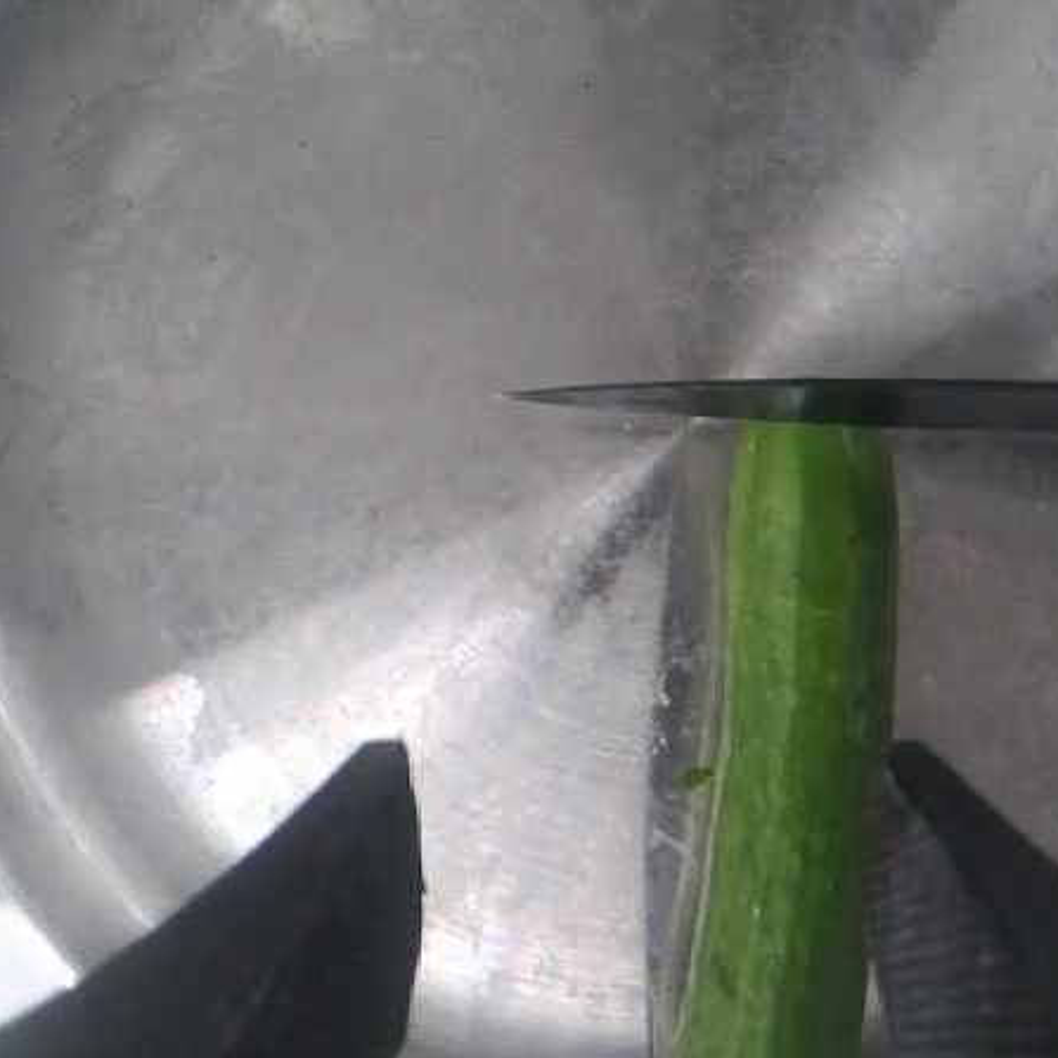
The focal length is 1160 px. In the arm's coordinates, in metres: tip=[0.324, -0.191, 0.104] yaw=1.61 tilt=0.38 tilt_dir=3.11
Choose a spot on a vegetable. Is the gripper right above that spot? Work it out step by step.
Vegetable: pixel (789, 784)
Going straight down, the gripper lands at: (627, 709)
Gap right in the picture ≈ 0.021 m
Gap up in the picture ≈ -0.004 m
Picture right, in the arm's axes = (cos(yaw), sin(yaw)) = (cos(1.61), sin(1.61)) = (-0.039, 0.999)
Picture up, in the arm's axes = (-sin(yaw), cos(yaw)) = (-0.999, -0.039)
Move = gap right × picture right + gap up × picture up = 0.021 × (-0.039, 0.999) + (-0.004) × (-0.999, -0.039) = (0.003, 0.021) m
New position = tip + move = (0.324, -0.191) + (0.003, 0.021) = (0.327, -0.170) m
Distance to move = √(0.003² + 0.021²) = 0.021 m
Lined up (within 0.02 m)? 0.021 ≥ 0.02, so no
